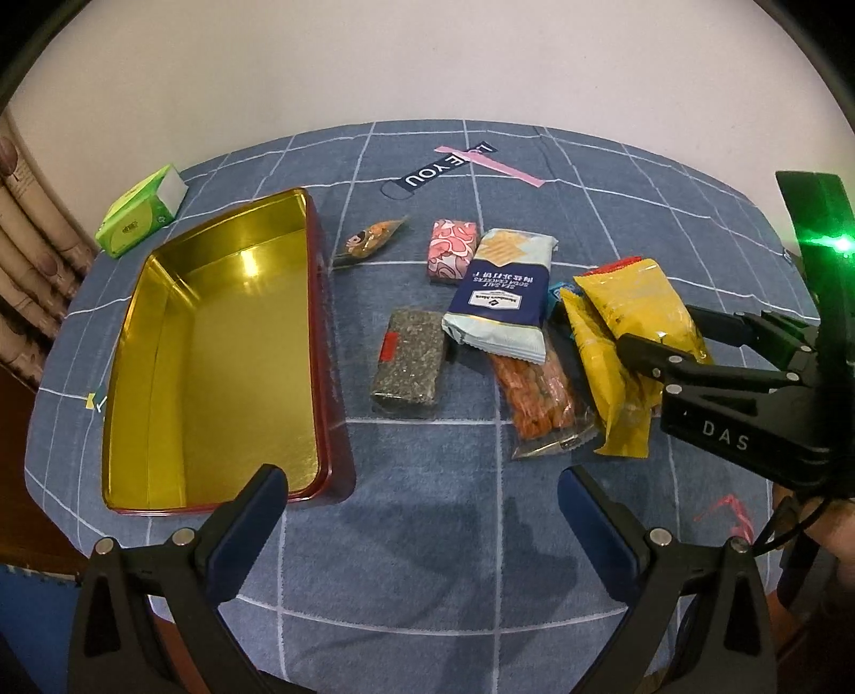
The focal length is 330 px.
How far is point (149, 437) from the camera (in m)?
0.189
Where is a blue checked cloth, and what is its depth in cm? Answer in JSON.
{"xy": [449, 577], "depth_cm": 15.1}
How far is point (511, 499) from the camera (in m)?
0.169
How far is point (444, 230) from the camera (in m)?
0.227
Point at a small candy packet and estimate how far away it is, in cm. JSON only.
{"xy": [452, 244], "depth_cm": 21.9}
